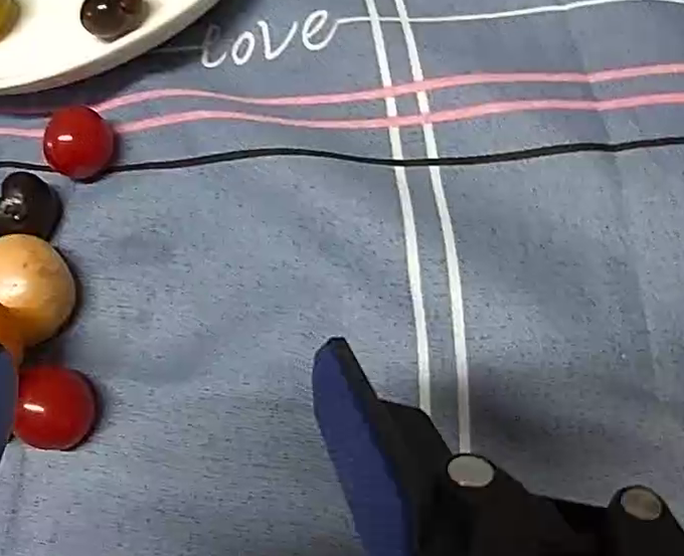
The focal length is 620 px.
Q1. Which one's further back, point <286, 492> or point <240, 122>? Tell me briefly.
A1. That's point <240, 122>.

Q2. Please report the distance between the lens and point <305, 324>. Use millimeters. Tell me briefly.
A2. 217 mm from the camera.

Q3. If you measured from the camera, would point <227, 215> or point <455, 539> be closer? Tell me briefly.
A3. Closer: point <455, 539>

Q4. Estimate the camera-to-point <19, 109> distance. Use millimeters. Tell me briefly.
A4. About 269 mm from the camera.

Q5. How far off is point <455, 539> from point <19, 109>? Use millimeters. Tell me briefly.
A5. roughly 285 mm

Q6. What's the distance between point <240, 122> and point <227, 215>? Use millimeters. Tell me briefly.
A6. I'd say 40 mm.

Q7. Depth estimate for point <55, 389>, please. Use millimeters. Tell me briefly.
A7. Looks like 192 mm.

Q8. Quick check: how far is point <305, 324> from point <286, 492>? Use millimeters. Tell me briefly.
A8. Roughly 59 mm.

